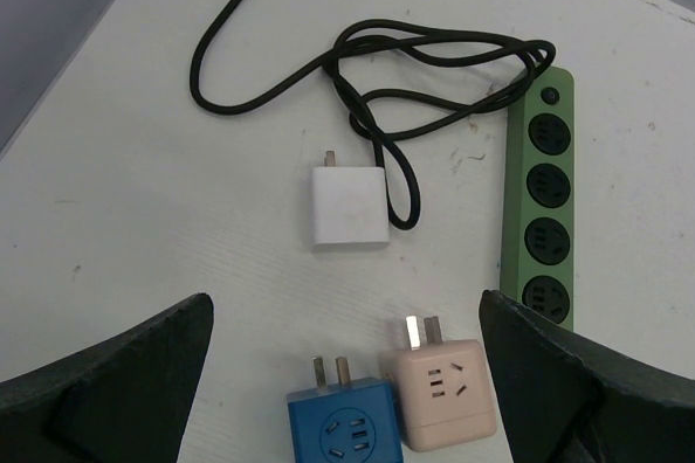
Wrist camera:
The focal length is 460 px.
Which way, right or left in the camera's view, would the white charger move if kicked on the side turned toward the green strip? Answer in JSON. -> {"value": "left"}
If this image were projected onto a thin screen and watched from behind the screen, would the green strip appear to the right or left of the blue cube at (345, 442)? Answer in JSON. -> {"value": "left"}
